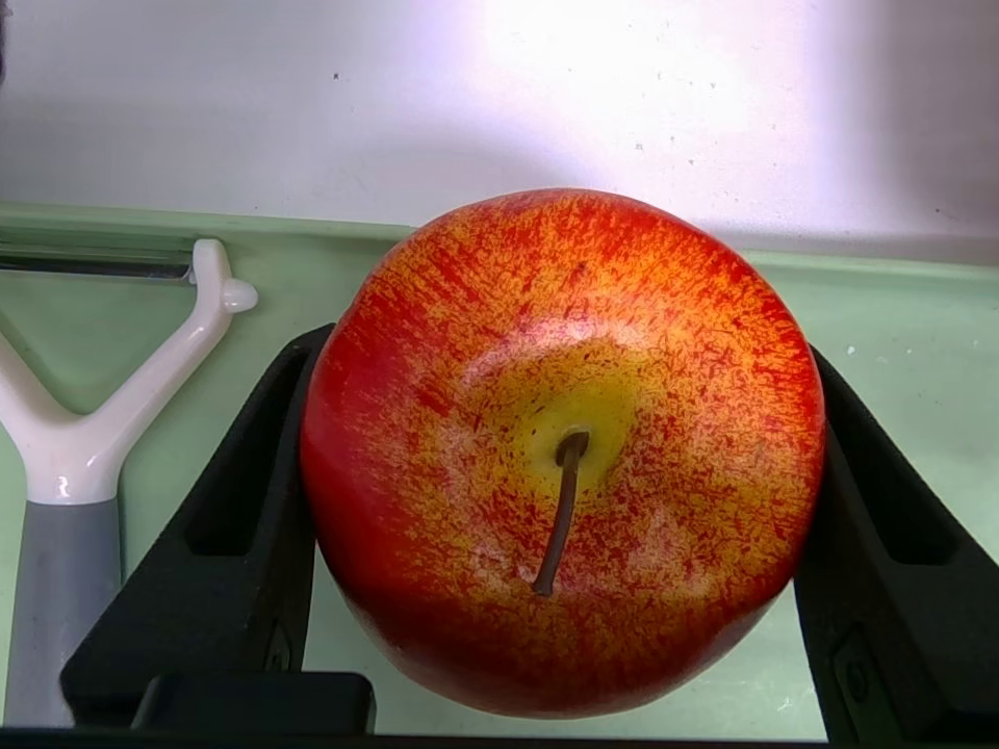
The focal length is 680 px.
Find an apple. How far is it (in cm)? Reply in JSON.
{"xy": [561, 446], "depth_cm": 8.6}
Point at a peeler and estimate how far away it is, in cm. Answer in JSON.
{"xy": [70, 415], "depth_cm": 15.5}
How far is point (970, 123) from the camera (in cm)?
16.0
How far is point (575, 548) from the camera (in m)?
0.086
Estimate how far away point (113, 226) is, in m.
0.157
